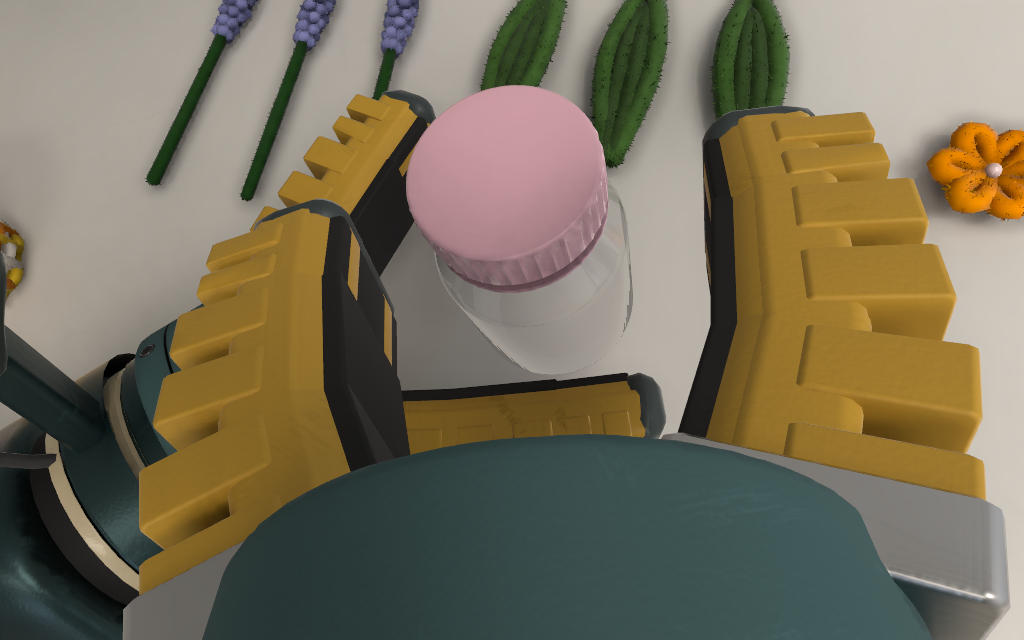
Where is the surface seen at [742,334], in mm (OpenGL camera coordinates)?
(27, -2, -74)

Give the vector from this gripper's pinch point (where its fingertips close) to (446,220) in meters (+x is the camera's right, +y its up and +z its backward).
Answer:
(-0.019, 0.012, -0.030)

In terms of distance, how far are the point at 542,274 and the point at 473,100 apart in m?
0.047

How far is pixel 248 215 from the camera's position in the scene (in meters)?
0.276

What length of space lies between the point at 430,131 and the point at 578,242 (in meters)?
0.046

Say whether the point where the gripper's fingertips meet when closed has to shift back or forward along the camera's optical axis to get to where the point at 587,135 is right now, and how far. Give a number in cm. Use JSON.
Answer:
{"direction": "forward", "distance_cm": 3.0}

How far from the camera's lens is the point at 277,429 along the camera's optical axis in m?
0.078

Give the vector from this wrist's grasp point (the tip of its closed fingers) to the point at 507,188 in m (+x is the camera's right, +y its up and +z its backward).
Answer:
(-0.005, 0.019, -0.029)

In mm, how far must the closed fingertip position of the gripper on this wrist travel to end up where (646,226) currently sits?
129

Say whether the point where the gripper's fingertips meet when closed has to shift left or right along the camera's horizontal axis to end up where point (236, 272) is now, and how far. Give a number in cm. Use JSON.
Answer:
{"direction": "left", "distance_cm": 4.9}

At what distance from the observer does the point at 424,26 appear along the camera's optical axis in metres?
0.290

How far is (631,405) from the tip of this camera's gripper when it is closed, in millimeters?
51

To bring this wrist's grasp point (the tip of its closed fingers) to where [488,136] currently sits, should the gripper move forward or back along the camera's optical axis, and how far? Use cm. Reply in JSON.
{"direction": "forward", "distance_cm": 3.5}

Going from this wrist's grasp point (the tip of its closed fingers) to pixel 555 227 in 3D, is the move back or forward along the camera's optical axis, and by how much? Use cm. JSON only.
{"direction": "forward", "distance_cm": 2.4}

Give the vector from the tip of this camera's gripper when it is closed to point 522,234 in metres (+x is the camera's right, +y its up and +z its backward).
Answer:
(-0.002, 0.008, -0.025)

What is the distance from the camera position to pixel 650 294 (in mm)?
228

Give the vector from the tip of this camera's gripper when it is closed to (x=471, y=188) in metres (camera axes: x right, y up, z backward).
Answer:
(-0.013, 0.019, -0.031)

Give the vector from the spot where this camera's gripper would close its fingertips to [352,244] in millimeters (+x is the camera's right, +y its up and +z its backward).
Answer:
(-33, 2, 2)

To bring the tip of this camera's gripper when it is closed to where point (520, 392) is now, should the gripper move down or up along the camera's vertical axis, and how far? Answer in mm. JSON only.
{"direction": "down", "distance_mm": 29}

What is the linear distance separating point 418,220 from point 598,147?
0.045 m
